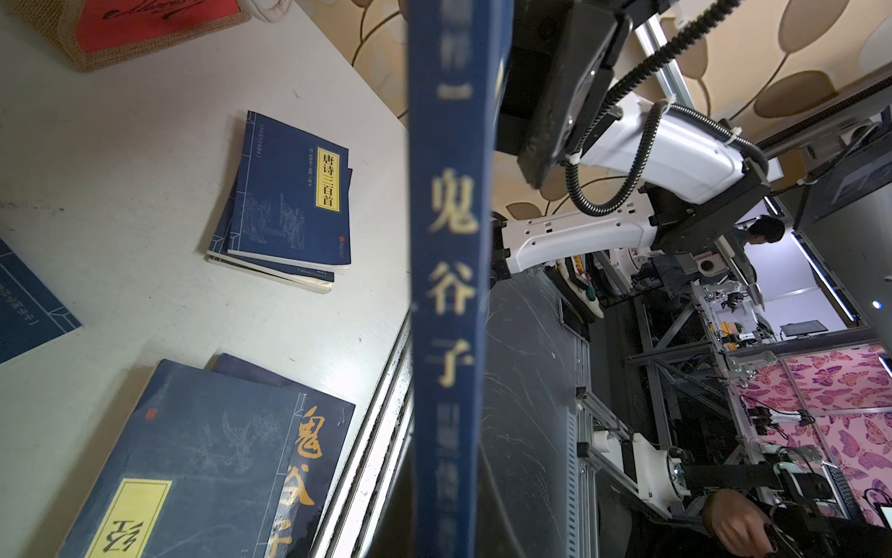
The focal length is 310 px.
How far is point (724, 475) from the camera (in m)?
0.700
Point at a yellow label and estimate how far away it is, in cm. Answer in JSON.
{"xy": [128, 521], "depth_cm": 21.6}
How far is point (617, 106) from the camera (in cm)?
27.0
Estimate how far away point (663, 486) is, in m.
0.775
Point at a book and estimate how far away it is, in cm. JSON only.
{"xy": [292, 214], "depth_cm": 36.6}
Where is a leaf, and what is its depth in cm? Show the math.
Pixel: (803, 89)
Edge pixels: (784, 78), (800, 112)
Span in the image = √((800 - 784)² + (112 - 78)²) = 38 px
Real span ≈ 6.4 cm
Distance from the camera = focal length × real span / span in the image = 310 × 6.4 / 38 = 52.2 cm
